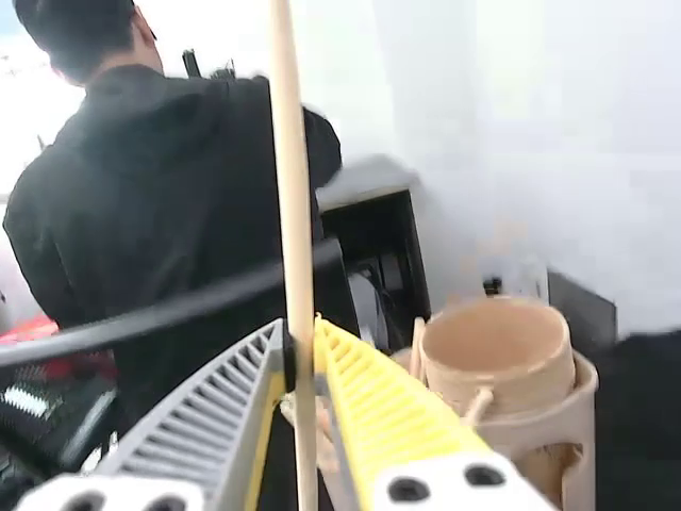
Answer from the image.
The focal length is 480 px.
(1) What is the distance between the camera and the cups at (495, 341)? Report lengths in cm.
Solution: 28.5
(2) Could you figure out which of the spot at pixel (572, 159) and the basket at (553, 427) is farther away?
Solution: spot at pixel (572, 159)
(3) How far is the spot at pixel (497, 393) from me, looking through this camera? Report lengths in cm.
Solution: 23.0
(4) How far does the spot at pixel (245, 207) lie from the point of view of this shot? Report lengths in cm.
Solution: 60.5
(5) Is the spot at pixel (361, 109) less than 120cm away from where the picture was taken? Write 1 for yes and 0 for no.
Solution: 0
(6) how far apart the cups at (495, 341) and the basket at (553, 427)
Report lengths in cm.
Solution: 5.8
